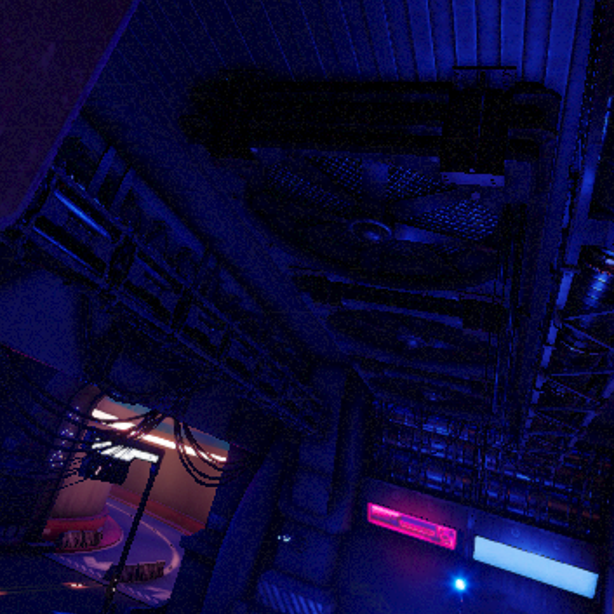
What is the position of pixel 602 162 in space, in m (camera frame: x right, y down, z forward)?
(2.58, -1.30, 4.88)

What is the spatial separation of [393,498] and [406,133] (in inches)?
896

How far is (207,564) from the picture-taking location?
1099 inches

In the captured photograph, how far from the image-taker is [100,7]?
3.01 meters

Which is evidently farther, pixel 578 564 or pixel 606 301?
pixel 578 564

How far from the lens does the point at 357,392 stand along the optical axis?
83.2ft

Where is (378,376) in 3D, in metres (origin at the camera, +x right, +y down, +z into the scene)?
(2.36, 2.18, 19.70)

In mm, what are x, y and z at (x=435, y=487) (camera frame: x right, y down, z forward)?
(5716, 7871, 27123)

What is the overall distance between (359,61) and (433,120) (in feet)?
4.65

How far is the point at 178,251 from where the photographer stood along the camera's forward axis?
626 inches

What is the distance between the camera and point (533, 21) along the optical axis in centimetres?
603

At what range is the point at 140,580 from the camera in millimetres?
36675

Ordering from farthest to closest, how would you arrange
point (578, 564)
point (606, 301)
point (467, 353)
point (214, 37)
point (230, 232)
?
point (578, 564)
point (467, 353)
point (230, 232)
point (214, 37)
point (606, 301)

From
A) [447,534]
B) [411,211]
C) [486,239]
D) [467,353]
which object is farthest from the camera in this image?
[447,534]

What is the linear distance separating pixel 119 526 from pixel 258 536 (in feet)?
109

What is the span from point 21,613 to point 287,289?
1840cm

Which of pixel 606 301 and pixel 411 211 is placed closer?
pixel 606 301

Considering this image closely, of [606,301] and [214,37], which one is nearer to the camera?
[606,301]

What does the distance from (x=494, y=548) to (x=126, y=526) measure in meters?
41.0

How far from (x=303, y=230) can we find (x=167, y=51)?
4349mm

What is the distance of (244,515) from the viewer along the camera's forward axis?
26.3 m

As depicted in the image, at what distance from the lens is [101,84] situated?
30.7 feet

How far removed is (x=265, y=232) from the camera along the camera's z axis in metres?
10.9
